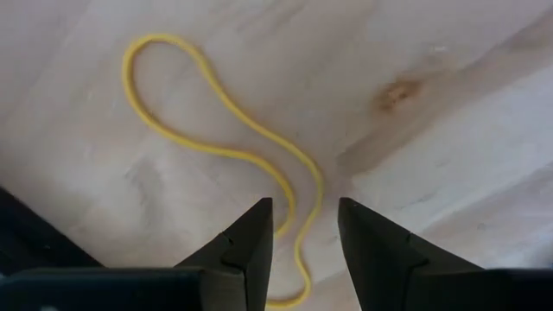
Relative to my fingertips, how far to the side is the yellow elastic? 5 centimetres to the left.
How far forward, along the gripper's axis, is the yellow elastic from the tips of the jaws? Around 1 centimetre.
